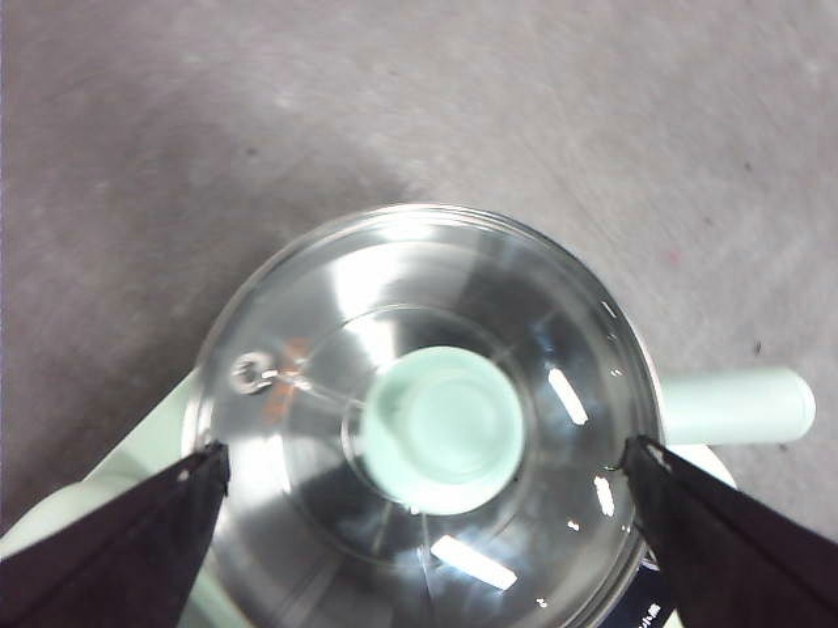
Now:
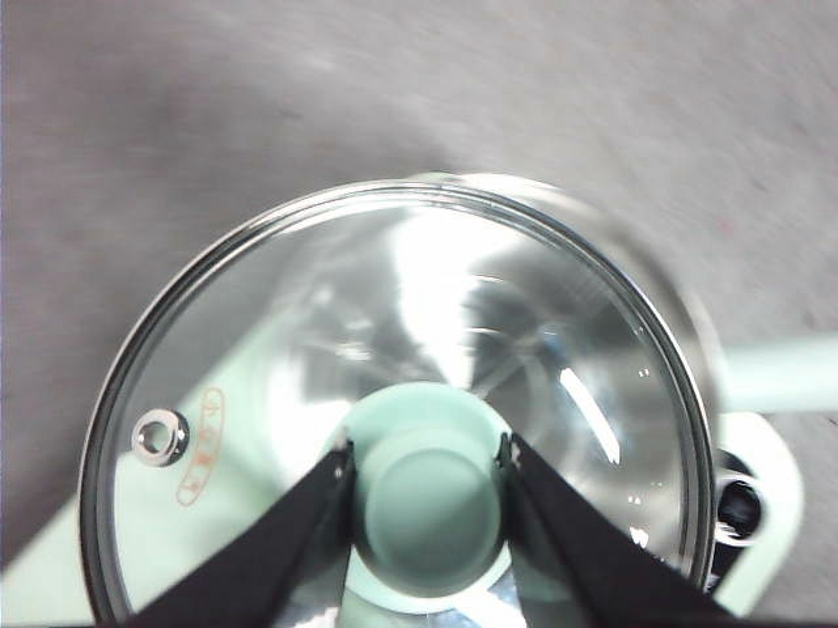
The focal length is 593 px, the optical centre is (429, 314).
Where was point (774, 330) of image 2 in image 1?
[726, 362]
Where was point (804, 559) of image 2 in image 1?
hidden
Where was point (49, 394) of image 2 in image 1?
out of view
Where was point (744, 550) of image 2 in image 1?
hidden
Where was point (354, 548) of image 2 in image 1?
moved
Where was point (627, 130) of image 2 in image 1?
[580, 168]
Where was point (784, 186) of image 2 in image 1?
[733, 222]
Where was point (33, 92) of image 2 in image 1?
out of view
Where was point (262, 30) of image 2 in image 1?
[225, 71]
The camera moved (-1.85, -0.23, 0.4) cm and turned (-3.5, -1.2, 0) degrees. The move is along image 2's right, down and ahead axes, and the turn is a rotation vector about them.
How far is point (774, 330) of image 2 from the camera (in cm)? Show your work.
In image 1: (726, 362)
Lens distortion: small
Without the rotation = (726, 362) rotated by (3.5, 1.2, 0) degrees = (741, 326)
Shift in x = 741 − 774 = -33 px
Pixels from centre = 741 − 429 = 312 px
Depth = (focal length × move right − pixels from centre × move ahead) / shift = (593 × (-1.85) − 312 × 0.4) / (-33) = (-1097.05 − 124.8) / (-33) = -1221.85 / (-33) = 37.0 cm
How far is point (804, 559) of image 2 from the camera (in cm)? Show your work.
In image 1: hidden, so can't triangulate
Depth by eye ≈ 34.5 cm
